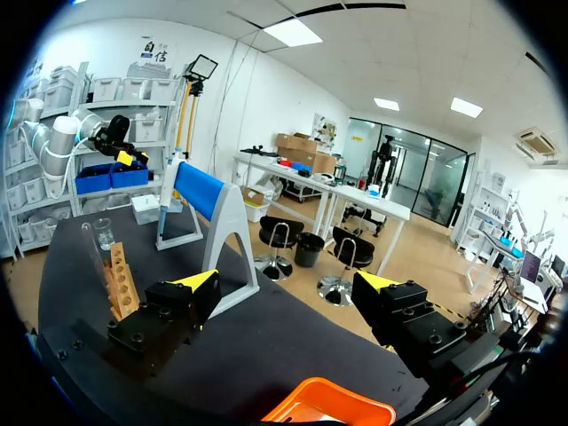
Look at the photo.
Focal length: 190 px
From the camera, how far is pixel (243, 104)? A rough figure will do.
Roughly 2.6 meters from the viewpoint.
From pixel (243, 104), how far is pixel (280, 79)? A rough figure will do.
It's about 1.0 meters.
is pixel (280, 79) closer than 2 meters to the camera
(yes/no)
no
Please report the distance between the lens and pixel (161, 162). A rough figure will do.
The depth is 2.0 meters.
Give the depth of pixel (353, 98) relative to the camera. A rough figure will do.
It's about 4.1 meters away.
Along the camera's optical axis, how much farther is pixel (231, 105) than pixel (174, 94)? A rough figure will do.
I'd say 1.1 meters.
How far does the camera sit from pixel (416, 240)? A rough figure will do.
2.8 meters or so.
how far away is pixel (416, 240) from pixel (161, 162)
A rough figure will do.
It's about 4.3 meters.
